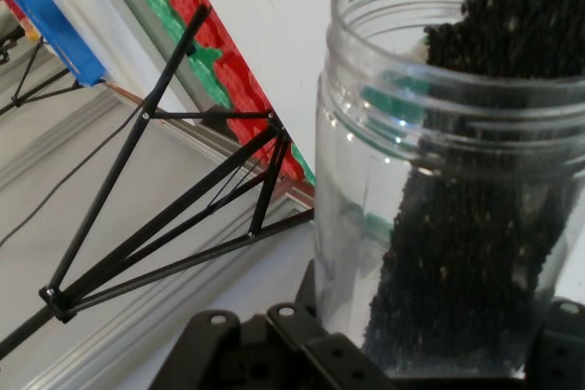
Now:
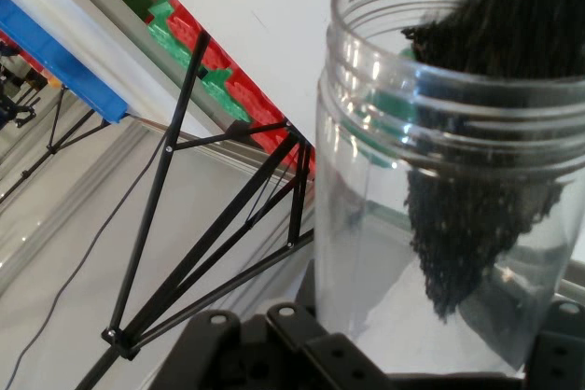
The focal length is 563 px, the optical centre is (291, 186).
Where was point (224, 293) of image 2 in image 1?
[176, 271]
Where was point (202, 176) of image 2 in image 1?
[168, 156]
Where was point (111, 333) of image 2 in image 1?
[49, 292]
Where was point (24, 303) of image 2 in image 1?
out of view
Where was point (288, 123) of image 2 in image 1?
[271, 115]
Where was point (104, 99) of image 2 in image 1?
[82, 59]
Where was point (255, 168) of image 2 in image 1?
[224, 156]
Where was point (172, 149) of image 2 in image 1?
[148, 117]
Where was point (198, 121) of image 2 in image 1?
[177, 99]
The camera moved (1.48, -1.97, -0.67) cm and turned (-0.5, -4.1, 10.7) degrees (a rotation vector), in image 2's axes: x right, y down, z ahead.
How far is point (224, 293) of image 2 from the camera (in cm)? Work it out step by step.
In image 1: (176, 271)
Lens distortion: small
Without the rotation = (176, 271) rotated by (0.5, 4.1, -10.7) degrees = (234, 281)
Disparity in y = 281 - 293 = -12 px
Pixels from centre = 281 - 186 = 95 px
Depth = (focal length · move down - pixels from centre · move ahead) / disparity = (563 · (-1.97) - 95 · (-0.67)) / (-12) = (-1109.11 - (-63.65)) / (-12) = -1045.46 / (-12) = 87.1 cm
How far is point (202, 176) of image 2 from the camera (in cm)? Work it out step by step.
In image 1: (168, 156)
Lens distortion: small
Without the rotation = (168, 156) rotated by (0.5, 4.1, -10.7) degrees = (206, 171)
Disparity in y = 171 - 176 = -5 px, too small to triangulate
Depth by eye ≈ 205.4 cm
